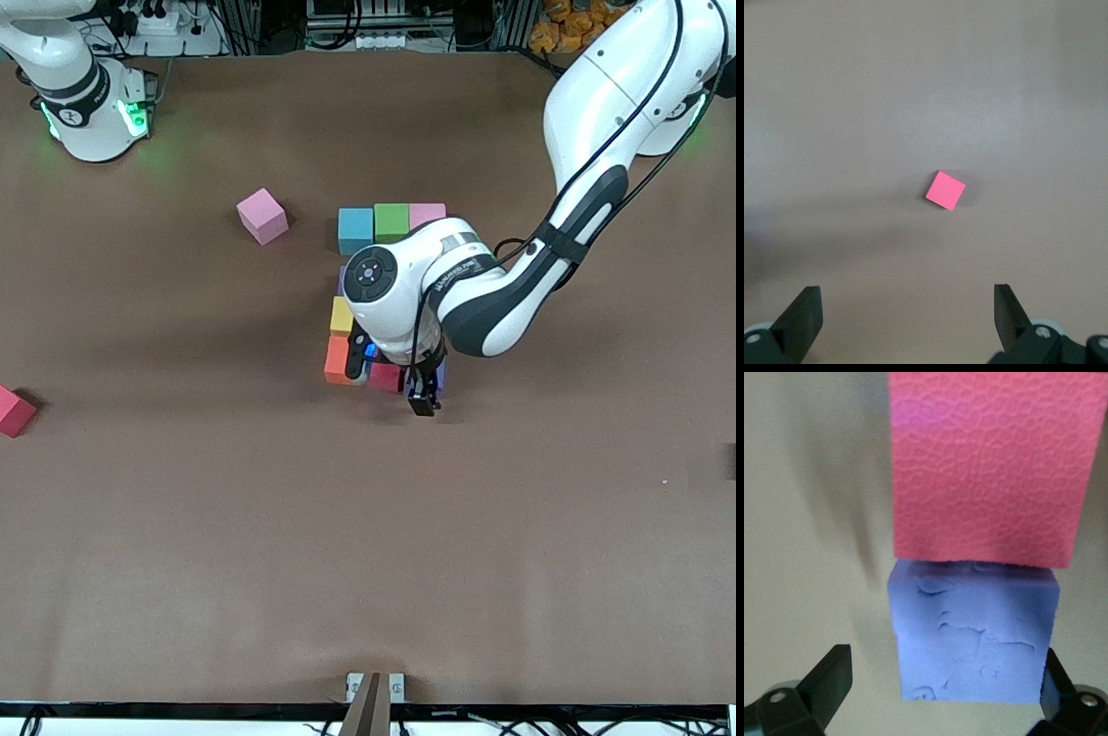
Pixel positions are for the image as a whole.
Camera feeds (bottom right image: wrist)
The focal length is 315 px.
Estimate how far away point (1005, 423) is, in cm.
8.6
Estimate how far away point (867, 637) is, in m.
0.194
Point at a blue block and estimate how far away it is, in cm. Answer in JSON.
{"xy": [973, 639], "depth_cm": 11.5}
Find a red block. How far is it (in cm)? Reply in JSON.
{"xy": [994, 469], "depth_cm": 9.1}
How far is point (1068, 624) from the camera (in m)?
0.187
